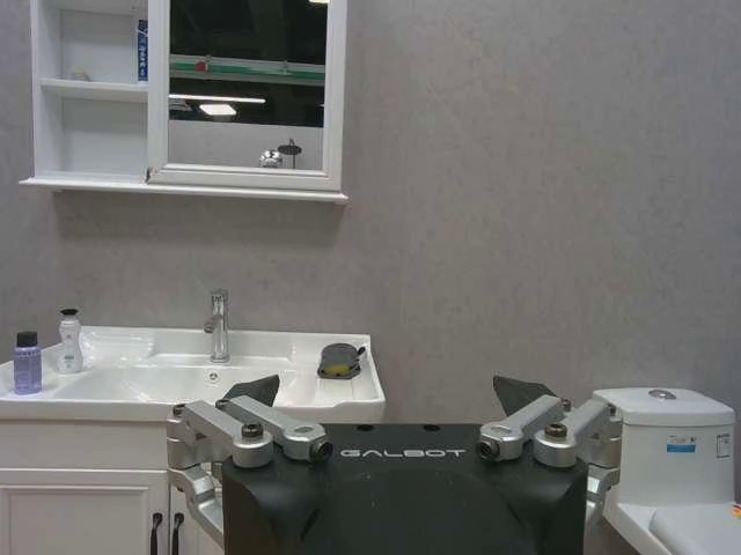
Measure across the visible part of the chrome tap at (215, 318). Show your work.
Physical size ≈ 19.3 cm
Endpoints: (215, 290), (217, 362)
Size in the image = sqrt((217 - 215)^2 + (362 - 290)^2) = 72 px
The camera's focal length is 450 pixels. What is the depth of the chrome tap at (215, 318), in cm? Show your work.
Distance from the camera = focal length * physical size / size in the image = 450 * 19.3 / 72 = 120.6 cm
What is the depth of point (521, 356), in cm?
134.3
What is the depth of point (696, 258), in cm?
135.7
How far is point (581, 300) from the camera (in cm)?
134.1
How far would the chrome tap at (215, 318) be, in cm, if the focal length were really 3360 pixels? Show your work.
Distance from the camera = focal length * physical size / size in the image = 3360 * 19.3 / 72 = 900.7 cm
